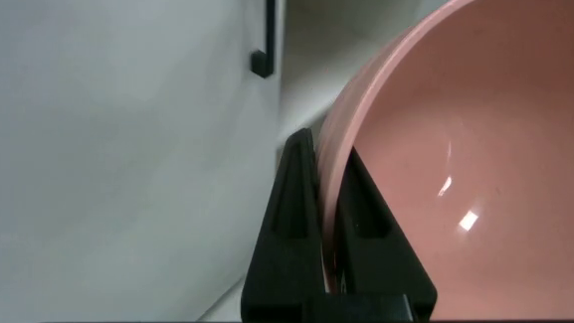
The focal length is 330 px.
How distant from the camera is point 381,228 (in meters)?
0.078

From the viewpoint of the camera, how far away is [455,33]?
115 millimetres

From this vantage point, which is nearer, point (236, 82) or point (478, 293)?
point (478, 293)

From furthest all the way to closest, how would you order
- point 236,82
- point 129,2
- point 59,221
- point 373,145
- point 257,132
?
point 257,132 → point 236,82 → point 59,221 → point 129,2 → point 373,145

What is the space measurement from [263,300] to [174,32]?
20.9cm

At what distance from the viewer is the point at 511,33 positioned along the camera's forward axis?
116 millimetres

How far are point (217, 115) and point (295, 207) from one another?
0.237 m

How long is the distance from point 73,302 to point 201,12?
277 millimetres

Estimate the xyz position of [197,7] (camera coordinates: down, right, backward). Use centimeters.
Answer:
(-10.7, -6.2, -22.5)

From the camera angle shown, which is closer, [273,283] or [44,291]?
[273,283]

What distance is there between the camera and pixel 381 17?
624 mm

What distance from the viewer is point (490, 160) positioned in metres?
0.153

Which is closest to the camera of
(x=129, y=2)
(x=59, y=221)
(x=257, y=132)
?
(x=129, y=2)

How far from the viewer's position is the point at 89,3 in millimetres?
175

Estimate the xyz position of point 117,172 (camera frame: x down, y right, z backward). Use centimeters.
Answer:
(0.8, -13.0, -25.3)

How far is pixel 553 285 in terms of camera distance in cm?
14.1

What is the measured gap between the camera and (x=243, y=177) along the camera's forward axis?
409 millimetres

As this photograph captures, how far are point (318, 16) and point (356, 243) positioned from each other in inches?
28.69

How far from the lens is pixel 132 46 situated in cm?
20.6

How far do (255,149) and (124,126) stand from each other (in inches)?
6.94

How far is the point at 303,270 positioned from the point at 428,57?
0.097 m

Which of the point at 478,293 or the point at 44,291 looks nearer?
the point at 478,293

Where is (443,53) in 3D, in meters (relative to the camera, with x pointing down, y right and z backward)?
(-0.042, 0.060, -0.123)
